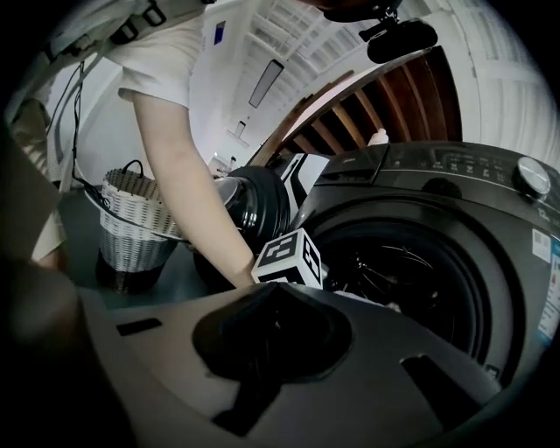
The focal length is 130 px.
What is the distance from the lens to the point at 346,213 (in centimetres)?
25.1

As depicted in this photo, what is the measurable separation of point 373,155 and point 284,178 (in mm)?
579

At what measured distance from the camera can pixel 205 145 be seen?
3062 millimetres

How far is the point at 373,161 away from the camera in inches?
9.37

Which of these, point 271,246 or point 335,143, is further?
point 335,143

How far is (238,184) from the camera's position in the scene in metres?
0.377

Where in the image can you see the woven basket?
(135, 250)

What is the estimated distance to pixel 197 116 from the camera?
1.612m

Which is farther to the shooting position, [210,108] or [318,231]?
[210,108]

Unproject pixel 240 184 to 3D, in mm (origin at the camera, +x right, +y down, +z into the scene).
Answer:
(-123, -108, 388)

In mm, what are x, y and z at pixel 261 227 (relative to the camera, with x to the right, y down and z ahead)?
(-51, 22, 353)

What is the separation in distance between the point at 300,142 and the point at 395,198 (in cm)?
154.4

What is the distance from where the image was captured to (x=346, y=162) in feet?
1.017

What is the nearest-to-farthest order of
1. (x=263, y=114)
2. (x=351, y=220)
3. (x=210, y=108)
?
(x=351, y=220), (x=210, y=108), (x=263, y=114)

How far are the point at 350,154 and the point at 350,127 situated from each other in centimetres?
128.6

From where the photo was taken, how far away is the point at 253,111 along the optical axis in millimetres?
2657

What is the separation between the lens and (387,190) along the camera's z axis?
0.622 ft

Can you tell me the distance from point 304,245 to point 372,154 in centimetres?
28.0
